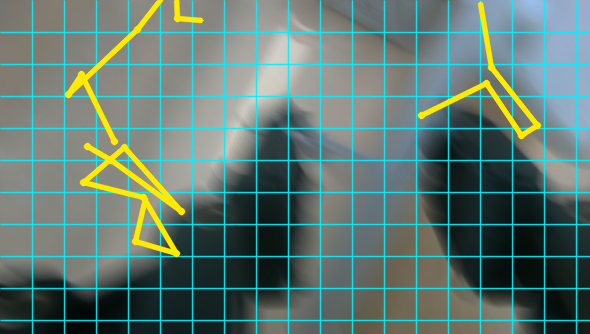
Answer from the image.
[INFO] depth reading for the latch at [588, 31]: 9.2 centimeters
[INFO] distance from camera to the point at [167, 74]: 19.8 centimeters
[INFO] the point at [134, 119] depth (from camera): 19.7 centimeters
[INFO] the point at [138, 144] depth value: 19.4 centimeters
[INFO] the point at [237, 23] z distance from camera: 19.3 centimeters
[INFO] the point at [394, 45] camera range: 17.1 centimeters
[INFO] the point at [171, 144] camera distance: 19.0 centimeters
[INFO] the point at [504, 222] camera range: 7.5 centimeters
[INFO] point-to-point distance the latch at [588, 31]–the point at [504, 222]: 5.2 centimeters
